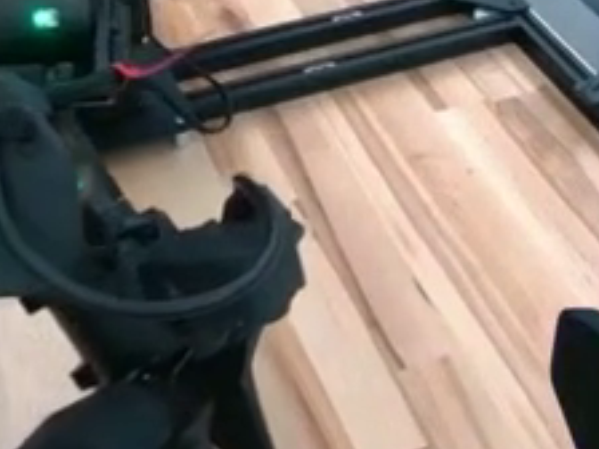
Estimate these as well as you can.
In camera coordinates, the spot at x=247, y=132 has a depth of 68.6 cm.
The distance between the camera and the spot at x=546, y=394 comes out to 55.1 cm.
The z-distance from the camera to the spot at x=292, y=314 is 57.7 cm.
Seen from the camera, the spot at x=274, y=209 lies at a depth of 36.3 cm.
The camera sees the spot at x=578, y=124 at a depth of 71.1 cm.
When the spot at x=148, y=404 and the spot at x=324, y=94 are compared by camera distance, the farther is the spot at x=324, y=94.
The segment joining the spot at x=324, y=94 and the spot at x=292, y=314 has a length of 22.0 cm.
